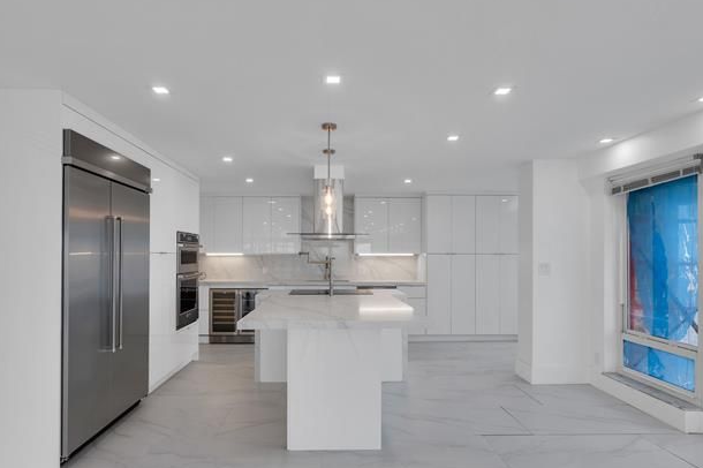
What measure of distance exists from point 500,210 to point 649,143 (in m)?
3.42

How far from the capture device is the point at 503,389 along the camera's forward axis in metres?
4.64

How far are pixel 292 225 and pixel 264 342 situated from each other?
9.22 ft

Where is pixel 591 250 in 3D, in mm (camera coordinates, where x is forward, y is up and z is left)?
(4870, -178, -2456)

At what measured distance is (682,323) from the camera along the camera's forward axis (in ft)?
12.9

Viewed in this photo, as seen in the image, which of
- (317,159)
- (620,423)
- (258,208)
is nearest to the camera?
(620,423)

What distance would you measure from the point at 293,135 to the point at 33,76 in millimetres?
1818

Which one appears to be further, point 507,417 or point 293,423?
point 507,417

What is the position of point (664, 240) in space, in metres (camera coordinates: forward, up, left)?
(4.18, -0.06, -2.73)

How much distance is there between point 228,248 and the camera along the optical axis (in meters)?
7.14

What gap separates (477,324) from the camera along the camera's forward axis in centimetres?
711

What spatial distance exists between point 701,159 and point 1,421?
5.04 m

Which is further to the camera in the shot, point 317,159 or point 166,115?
point 317,159

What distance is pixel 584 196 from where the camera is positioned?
195 inches

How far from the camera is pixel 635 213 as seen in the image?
4566mm

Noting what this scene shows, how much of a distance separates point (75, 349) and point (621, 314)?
4.76 m

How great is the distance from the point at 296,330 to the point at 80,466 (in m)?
1.59

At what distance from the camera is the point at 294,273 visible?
24.9 ft

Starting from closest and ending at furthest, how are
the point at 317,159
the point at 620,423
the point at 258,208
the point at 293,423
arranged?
the point at 293,423, the point at 620,423, the point at 317,159, the point at 258,208

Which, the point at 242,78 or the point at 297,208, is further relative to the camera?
the point at 297,208

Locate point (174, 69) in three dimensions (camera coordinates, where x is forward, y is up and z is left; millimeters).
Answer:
(2511, 876, 949)

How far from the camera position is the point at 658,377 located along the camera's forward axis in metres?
4.19

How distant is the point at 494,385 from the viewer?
4.76 metres
